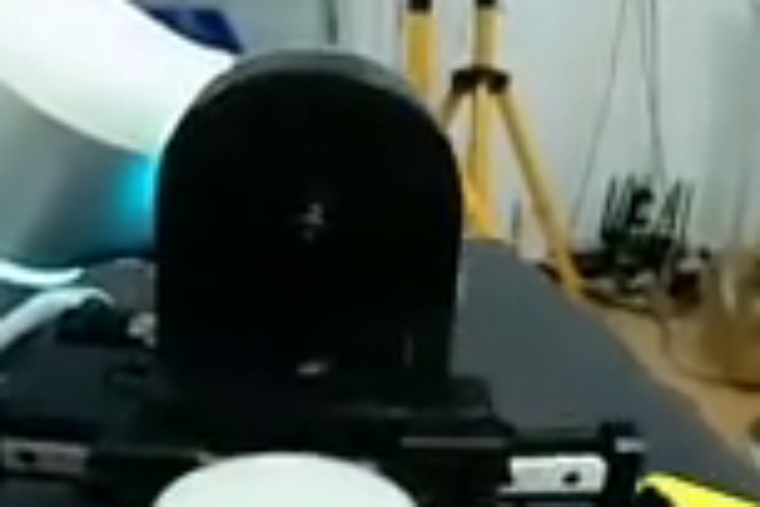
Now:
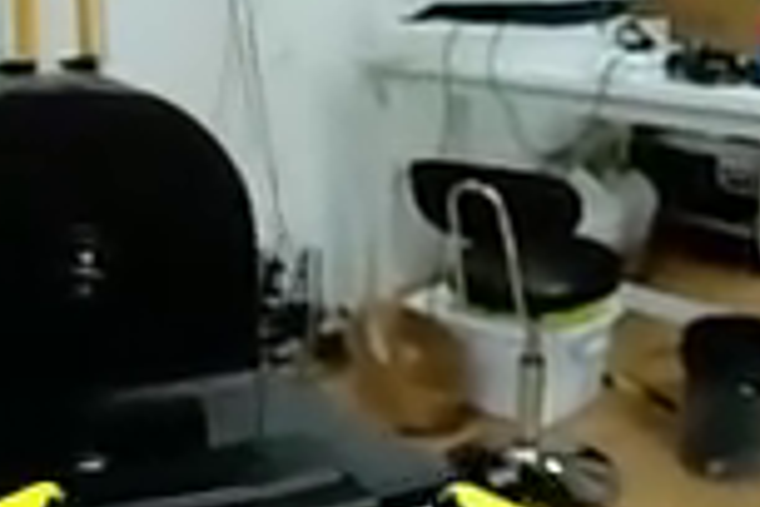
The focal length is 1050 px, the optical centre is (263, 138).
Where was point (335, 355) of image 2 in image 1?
[686, 295]
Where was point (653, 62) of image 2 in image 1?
out of view
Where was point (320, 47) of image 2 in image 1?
out of view
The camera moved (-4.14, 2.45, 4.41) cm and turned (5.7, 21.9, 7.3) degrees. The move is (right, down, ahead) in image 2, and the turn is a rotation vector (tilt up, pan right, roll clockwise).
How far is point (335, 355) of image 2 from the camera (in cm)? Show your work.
In image 1: (686, 295)
Lens distortion: too large to triangulate
Estimated depth ≈ 264.7 cm
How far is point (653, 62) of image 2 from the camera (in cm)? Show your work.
In image 1: out of view, so can't triangulate
Estimated depth ≈ 201.4 cm
